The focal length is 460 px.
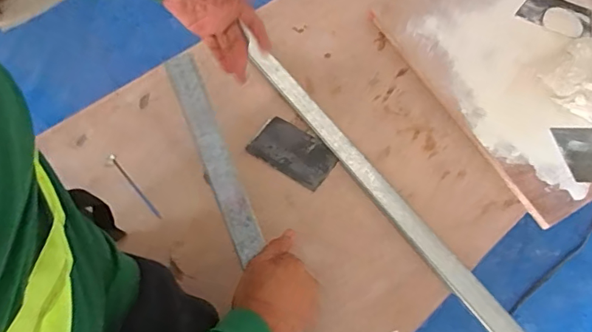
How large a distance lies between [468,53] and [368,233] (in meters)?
0.38

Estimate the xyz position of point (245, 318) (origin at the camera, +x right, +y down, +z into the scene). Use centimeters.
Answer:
(-5.1, 16.1, 49.1)

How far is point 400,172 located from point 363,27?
30.7 cm

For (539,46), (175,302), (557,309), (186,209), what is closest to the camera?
(175,302)

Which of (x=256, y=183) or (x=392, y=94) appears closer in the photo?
(x=256, y=183)

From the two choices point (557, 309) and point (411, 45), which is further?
point (557, 309)

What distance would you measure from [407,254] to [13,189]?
491 millimetres

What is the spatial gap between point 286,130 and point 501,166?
0.34 m

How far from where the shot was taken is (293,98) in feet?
2.56

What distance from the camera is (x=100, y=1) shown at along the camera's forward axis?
1740mm

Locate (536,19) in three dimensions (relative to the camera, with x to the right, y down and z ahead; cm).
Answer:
(45.2, -27.4, 81.7)

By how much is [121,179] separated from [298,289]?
1.133ft

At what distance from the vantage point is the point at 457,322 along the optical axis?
4.034 feet

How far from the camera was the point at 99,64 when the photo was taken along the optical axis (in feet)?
5.52

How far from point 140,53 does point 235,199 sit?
4.360 ft

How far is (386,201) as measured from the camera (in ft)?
2.22

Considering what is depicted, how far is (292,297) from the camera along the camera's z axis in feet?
1.74

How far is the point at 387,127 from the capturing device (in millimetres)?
750

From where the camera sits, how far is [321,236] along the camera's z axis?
2.188 ft

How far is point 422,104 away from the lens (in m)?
0.76

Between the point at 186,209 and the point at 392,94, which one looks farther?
the point at 392,94

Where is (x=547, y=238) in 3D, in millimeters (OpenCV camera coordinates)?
(756, 219, 1311)

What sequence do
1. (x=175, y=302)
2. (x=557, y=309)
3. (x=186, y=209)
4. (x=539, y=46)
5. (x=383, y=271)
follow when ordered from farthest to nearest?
(x=557, y=309), (x=539, y=46), (x=186, y=209), (x=383, y=271), (x=175, y=302)
